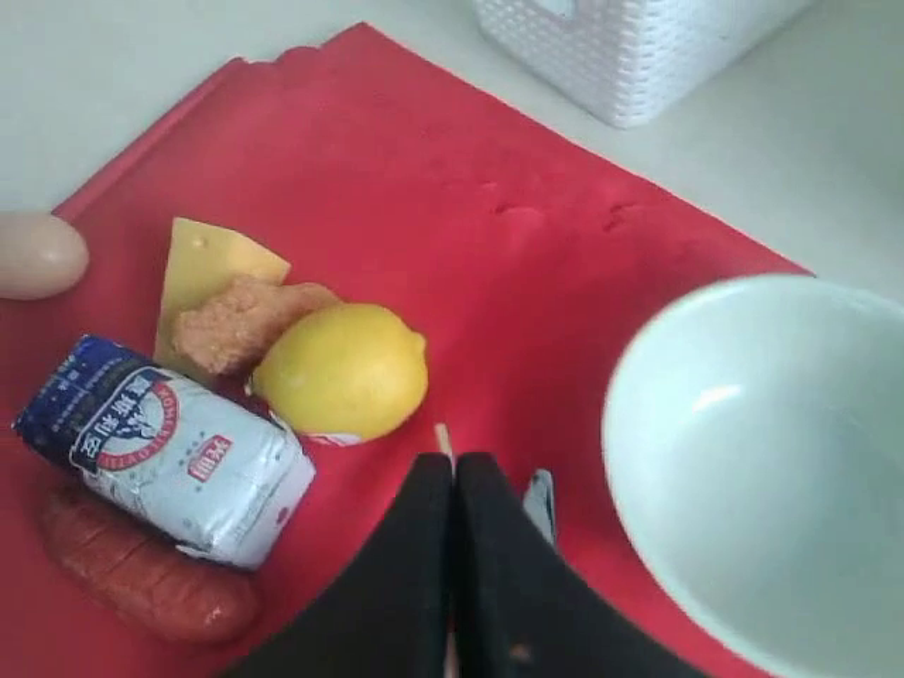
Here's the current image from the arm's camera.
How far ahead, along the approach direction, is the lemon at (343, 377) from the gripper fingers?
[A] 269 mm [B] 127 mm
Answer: [B] 127 mm
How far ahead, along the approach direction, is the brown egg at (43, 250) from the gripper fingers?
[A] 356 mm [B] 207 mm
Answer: [B] 207 mm
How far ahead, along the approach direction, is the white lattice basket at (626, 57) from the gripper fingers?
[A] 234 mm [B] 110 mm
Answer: [A] 234 mm
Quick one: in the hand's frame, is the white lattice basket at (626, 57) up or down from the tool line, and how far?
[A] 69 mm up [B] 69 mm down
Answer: [A] 69 mm up
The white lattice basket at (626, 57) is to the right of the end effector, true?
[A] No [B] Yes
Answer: [B] Yes
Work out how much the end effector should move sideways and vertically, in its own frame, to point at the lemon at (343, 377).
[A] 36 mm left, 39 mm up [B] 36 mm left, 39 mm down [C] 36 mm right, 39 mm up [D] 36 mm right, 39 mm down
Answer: [B] 36 mm left, 39 mm down
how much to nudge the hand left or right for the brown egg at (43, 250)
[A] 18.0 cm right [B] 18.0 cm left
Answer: [B] 18.0 cm left
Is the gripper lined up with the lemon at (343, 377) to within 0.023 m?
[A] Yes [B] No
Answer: [B] No
